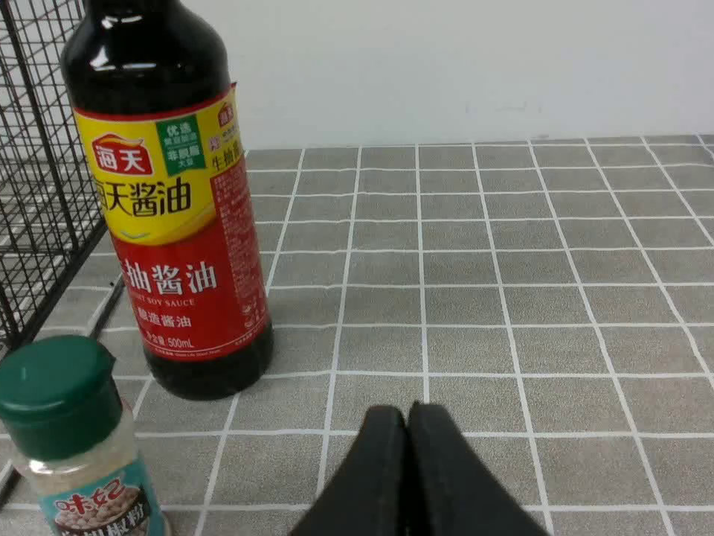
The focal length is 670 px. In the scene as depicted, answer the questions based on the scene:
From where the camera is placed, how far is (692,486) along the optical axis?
289mm

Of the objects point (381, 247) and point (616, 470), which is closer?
point (616, 470)

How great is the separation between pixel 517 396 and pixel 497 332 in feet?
0.158

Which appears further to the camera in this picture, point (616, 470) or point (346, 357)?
point (346, 357)

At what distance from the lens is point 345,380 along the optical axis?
0.354 meters

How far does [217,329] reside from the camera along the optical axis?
1.034 ft

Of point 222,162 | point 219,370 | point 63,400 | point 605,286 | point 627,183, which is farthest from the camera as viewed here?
point 627,183

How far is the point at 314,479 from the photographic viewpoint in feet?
1.002

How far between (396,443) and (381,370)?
0.859ft

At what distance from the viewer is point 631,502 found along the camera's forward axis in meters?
0.285

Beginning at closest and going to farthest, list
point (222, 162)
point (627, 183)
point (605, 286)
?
point (222, 162)
point (605, 286)
point (627, 183)

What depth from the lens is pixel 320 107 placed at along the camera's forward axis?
1.870 feet

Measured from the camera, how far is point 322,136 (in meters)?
0.585

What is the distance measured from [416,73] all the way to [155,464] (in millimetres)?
368

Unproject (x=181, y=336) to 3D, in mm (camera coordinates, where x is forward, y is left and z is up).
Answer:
(312, 80, -31)

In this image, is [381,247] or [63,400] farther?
[381,247]

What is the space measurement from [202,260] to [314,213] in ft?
0.695

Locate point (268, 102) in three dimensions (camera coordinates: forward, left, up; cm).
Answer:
(56.9, 7.4, 13.8)

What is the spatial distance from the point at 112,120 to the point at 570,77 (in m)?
0.413

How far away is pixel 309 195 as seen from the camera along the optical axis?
51.7 cm

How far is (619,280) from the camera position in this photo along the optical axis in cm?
40.8

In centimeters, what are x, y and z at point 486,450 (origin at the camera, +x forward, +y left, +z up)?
(31.2, -6.0, -8.5)

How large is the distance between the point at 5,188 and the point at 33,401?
415mm
